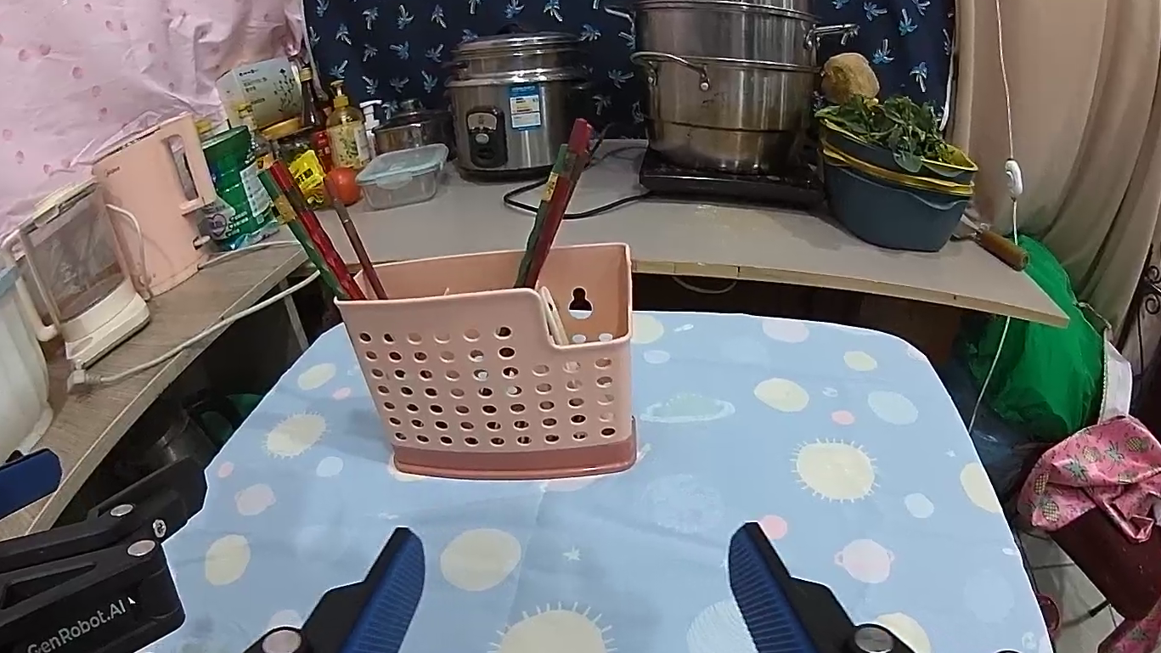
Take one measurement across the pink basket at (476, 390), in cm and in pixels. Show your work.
Actual size ≈ 15.8 cm
Edge pixels: (481, 254), (499, 478)
Size in the image = √((499 − 481)² + (478 − 254)²) = 225 px
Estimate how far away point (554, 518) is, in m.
0.34
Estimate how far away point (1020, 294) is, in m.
0.51
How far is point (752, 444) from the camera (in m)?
0.38
